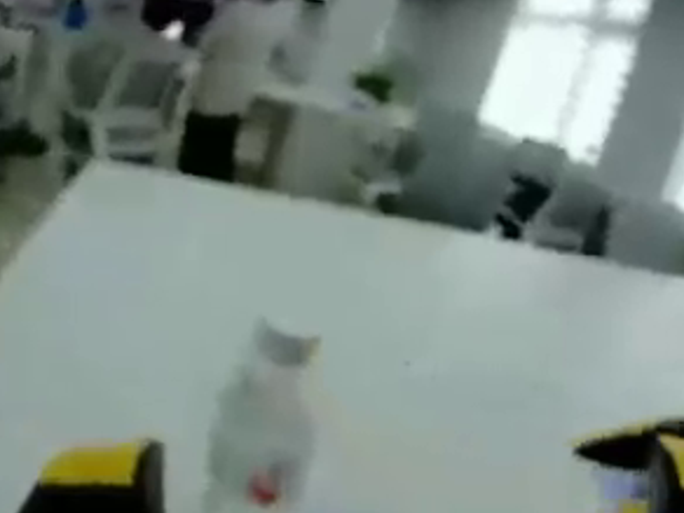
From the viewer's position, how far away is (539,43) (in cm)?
380.2

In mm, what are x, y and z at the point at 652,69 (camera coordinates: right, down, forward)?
(2032, -1251, 2666)

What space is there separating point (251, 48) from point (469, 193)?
1382 millimetres

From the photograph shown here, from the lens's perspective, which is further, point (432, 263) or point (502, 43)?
point (502, 43)

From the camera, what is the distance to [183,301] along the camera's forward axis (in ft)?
1.82

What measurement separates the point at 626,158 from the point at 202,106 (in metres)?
2.66

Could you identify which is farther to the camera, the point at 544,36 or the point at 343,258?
the point at 544,36

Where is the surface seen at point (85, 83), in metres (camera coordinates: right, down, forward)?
(-1.210, -0.781, 1.993)

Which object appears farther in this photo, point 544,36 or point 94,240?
point 544,36

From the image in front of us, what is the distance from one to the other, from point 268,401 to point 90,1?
3.31 meters

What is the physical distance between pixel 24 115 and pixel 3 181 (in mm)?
553

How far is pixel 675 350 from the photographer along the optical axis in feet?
2.69

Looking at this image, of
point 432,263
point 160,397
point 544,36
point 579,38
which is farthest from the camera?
point 544,36

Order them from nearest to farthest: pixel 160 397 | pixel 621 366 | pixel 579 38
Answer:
1. pixel 160 397
2. pixel 621 366
3. pixel 579 38

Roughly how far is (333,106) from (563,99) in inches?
72.00

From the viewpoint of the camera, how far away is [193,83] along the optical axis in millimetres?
2577

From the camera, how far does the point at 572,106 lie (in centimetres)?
337.0

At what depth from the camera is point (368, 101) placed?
3569 millimetres

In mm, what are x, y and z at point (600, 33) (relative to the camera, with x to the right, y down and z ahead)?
(1923, -1694, 3127)

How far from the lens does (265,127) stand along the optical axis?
10.636ft

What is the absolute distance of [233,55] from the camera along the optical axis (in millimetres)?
2471

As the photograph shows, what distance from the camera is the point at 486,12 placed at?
457.3cm

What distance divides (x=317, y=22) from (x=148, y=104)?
139.29 inches
